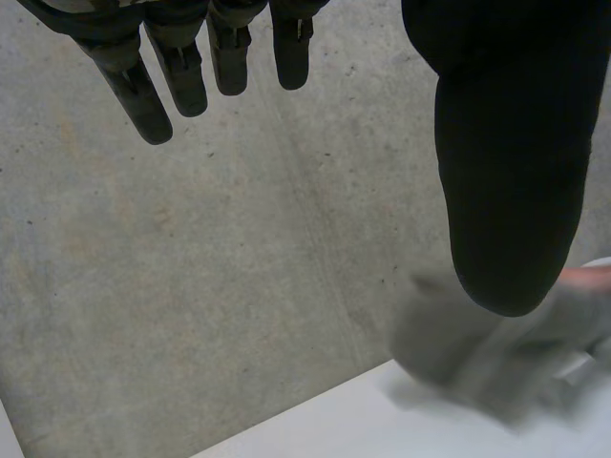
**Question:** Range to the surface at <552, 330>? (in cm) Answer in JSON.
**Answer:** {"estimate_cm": 45.8}

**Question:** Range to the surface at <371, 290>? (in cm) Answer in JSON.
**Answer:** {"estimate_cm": 74.3}

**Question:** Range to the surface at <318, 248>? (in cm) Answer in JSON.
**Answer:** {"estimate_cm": 71.8}

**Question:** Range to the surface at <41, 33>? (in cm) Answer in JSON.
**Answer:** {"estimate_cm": 60.4}

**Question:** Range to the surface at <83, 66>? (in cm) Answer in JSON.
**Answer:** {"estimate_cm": 62.0}

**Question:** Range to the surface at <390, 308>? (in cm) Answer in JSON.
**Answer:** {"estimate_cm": 75.2}

